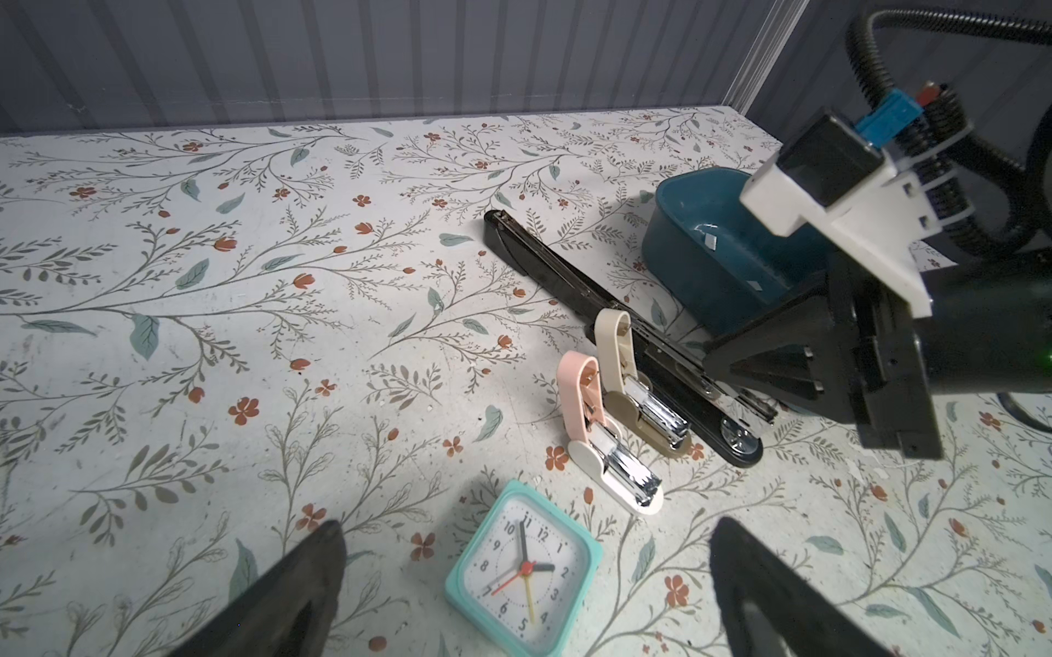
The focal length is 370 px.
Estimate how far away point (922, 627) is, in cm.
22.5
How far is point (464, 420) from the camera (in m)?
0.251
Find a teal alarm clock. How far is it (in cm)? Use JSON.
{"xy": [524, 571], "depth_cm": 18.5}
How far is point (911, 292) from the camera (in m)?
0.161
